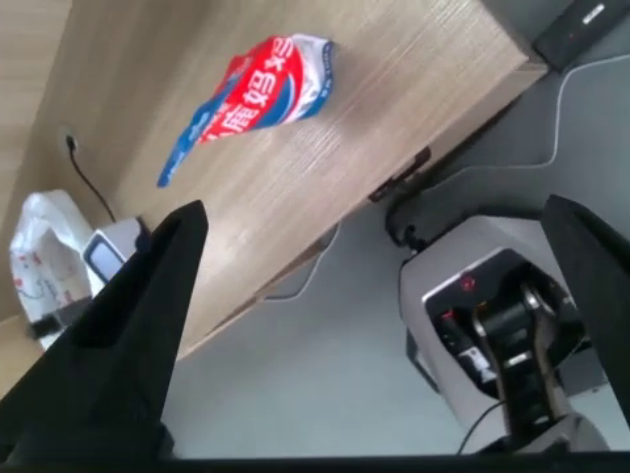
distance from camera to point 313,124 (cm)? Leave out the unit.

44.4

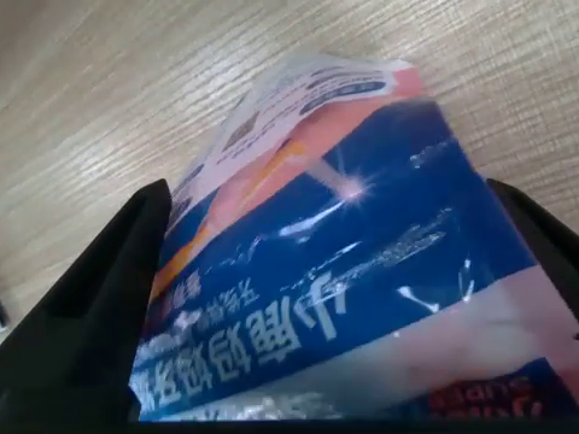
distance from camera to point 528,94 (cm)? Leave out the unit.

13.7

